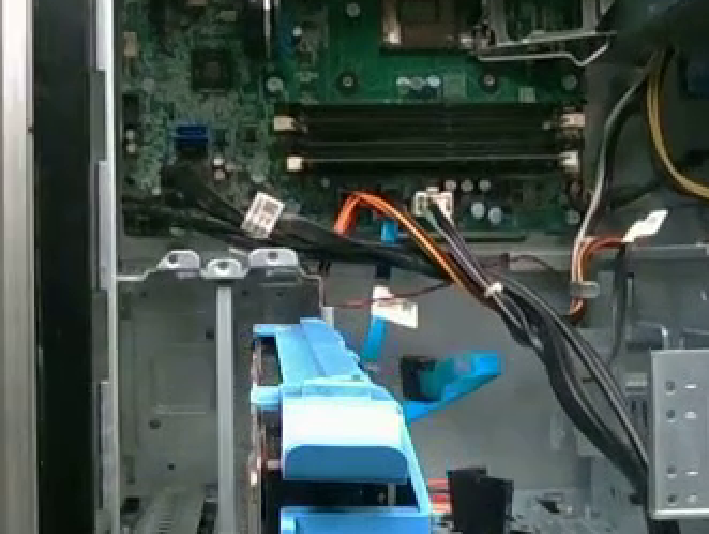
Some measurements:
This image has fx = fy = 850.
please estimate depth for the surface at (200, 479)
About 17.9 inches

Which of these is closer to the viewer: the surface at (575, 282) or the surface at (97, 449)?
The surface at (97, 449)

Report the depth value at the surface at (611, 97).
About 18.7 inches

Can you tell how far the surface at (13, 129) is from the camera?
About 17.6 inches

